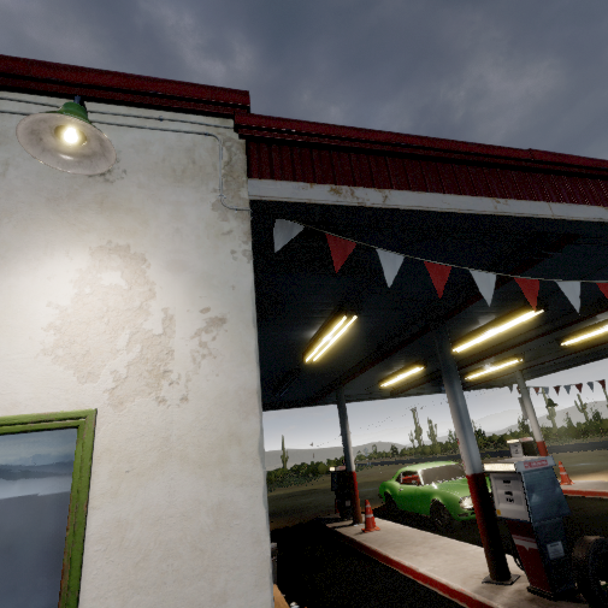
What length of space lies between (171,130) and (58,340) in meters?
1.74

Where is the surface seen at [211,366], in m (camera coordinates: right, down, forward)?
(-0.56, 0.38, 2.42)

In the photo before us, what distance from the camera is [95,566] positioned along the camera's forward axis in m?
1.95

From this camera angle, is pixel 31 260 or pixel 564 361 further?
pixel 564 361

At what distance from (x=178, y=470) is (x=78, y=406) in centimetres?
64

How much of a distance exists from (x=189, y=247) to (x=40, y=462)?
1.46 m

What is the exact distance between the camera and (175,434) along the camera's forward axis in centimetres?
224

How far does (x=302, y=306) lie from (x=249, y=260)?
3307mm

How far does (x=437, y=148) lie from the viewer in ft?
11.6

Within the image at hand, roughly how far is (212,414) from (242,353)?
404 mm

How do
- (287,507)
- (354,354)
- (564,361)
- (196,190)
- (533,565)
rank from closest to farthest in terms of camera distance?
(196,190) → (533,565) → (354,354) → (564,361) → (287,507)

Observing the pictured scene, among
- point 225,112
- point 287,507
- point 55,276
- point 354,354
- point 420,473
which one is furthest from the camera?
point 287,507

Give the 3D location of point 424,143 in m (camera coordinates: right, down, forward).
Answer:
(1.14, -1.51, 3.51)

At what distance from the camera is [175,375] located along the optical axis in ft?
7.72

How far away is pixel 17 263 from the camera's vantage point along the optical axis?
2.41 m

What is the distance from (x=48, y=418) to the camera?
2118mm

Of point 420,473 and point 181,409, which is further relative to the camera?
point 420,473

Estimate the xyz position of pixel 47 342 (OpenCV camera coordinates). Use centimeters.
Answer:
(-144, 21, 228)

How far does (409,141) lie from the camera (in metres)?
3.48

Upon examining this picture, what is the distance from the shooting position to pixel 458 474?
1086 centimetres

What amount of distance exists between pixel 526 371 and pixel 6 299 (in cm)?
1822

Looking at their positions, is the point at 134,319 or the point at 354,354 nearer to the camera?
the point at 134,319

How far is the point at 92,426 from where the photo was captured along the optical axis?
2.14m
